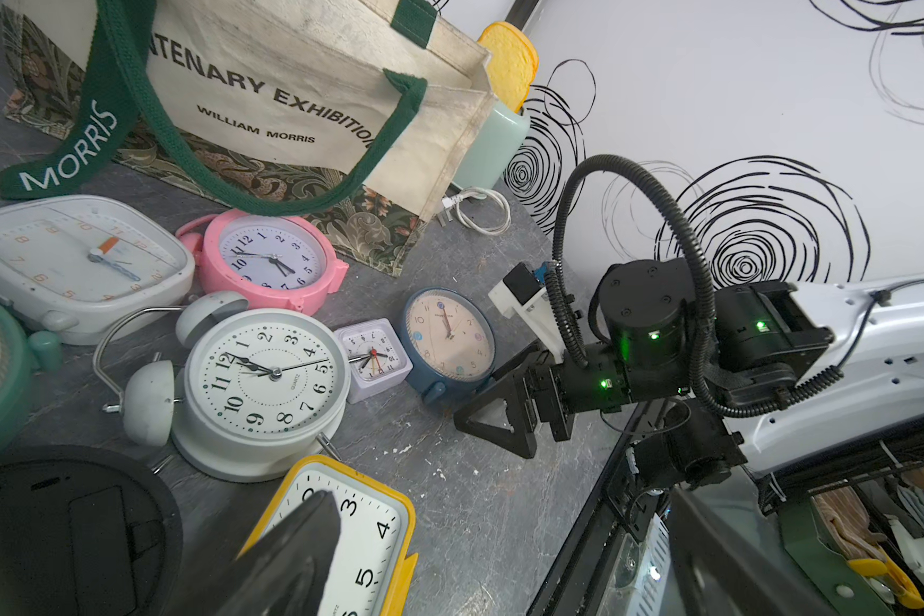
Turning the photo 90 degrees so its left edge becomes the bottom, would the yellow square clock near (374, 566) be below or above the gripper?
Below.

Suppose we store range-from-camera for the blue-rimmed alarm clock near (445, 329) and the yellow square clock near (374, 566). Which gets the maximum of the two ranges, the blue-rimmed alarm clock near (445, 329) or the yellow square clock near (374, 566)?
The blue-rimmed alarm clock.

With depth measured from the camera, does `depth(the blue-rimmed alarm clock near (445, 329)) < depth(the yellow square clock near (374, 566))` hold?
No.

